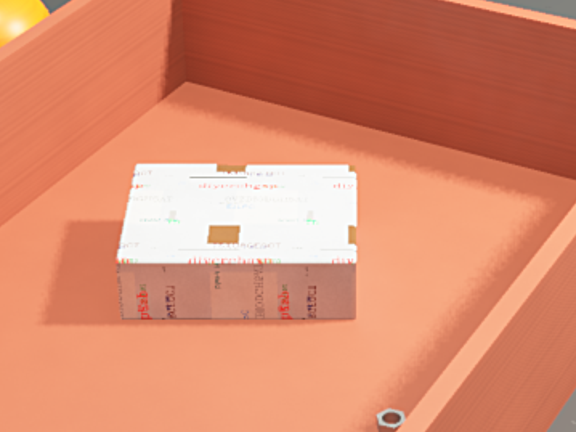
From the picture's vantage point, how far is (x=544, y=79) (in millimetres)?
767

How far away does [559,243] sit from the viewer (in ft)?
2.00

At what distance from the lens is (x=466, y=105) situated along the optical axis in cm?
79.4

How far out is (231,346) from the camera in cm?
68.5

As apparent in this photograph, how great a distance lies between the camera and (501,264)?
0.73 m

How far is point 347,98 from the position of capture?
0.82 meters

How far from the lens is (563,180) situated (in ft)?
2.57
